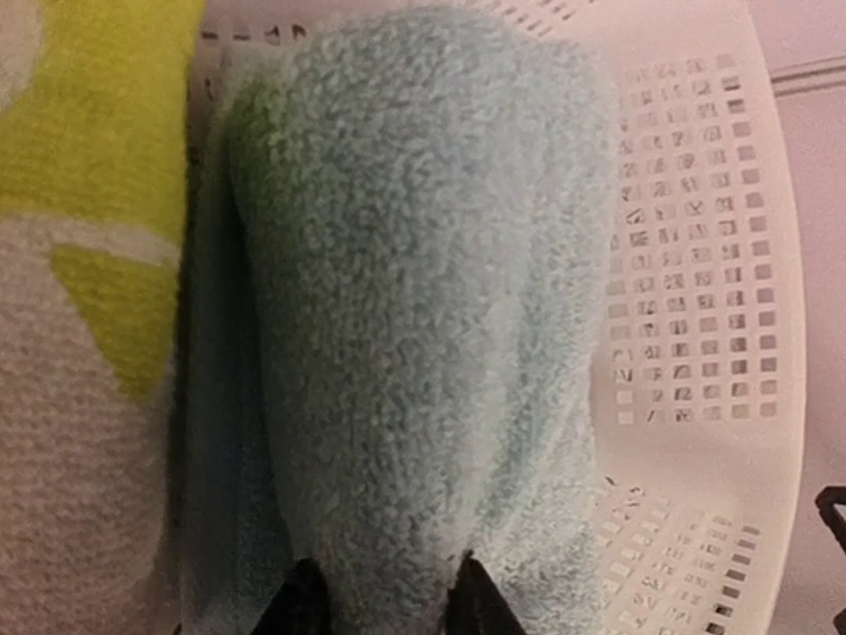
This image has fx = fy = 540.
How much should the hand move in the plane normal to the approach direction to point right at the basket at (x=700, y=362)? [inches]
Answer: right: 5.5 inches, down: 1.1 inches
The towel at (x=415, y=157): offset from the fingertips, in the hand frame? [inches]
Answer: right: 0.1 inches, up: 2.9 inches, forward: 0.7 inches
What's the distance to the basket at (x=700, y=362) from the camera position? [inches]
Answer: 8.4 inches
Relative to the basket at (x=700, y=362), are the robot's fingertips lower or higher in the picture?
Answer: lower
